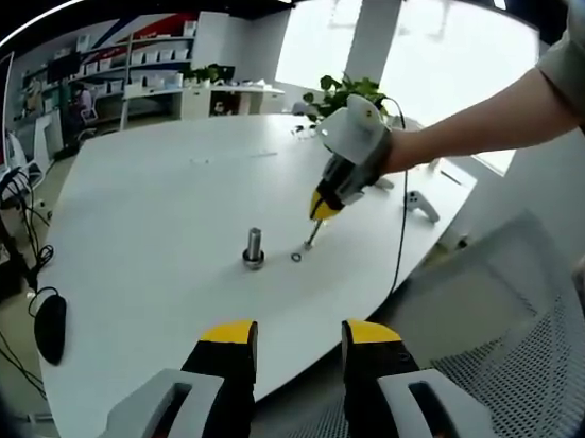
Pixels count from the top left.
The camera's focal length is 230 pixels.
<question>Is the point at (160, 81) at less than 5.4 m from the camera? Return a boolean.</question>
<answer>True</answer>
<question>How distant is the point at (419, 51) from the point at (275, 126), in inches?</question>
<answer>105.4 in.</answer>
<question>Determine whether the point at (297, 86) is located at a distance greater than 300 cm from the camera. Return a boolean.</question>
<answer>True</answer>
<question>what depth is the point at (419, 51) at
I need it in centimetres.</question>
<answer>201.6 cm.</answer>
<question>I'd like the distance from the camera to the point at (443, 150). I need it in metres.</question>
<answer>0.240 m.</answer>
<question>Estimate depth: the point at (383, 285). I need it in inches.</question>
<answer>14.4 in.</answer>
